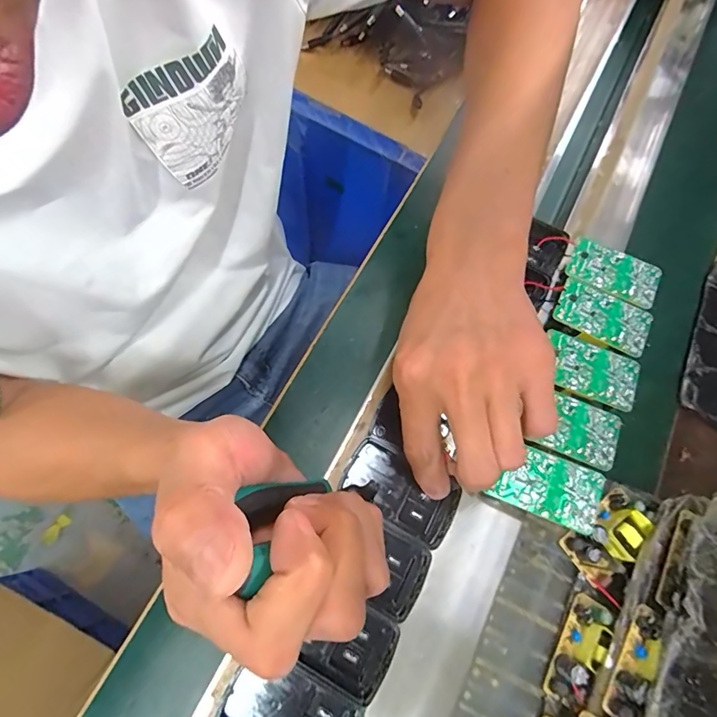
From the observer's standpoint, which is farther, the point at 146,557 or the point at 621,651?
the point at 146,557

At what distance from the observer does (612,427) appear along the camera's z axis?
273mm

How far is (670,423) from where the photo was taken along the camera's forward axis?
35.4 cm

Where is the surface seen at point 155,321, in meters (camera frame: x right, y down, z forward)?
(-0.186, -0.034, 0.400)

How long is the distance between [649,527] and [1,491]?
1.419 feet

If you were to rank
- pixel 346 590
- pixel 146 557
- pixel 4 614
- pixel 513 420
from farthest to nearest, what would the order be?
pixel 146 557 → pixel 4 614 → pixel 513 420 → pixel 346 590

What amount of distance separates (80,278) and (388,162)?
339 mm

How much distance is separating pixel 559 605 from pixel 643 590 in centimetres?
5.3

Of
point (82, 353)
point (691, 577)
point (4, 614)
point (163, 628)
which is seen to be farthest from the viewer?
point (4, 614)

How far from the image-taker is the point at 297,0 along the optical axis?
0.810ft

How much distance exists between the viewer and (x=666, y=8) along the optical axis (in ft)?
1.450

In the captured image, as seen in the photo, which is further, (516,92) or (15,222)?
(516,92)

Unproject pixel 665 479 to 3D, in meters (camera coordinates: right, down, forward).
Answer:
(0.242, 0.095, 0.343)

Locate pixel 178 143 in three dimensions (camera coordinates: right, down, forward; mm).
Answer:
(-110, -131, 265)

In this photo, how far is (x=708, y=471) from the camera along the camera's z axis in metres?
0.343

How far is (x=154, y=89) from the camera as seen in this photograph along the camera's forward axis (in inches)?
9.41

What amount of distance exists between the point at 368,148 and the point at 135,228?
0.289 meters

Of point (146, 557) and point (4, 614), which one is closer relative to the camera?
point (4, 614)

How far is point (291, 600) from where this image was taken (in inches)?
5.31

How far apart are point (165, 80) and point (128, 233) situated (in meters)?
0.104

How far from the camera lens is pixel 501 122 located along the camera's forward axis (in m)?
0.259

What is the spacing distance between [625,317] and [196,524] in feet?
0.979

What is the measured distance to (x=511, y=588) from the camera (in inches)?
11.79
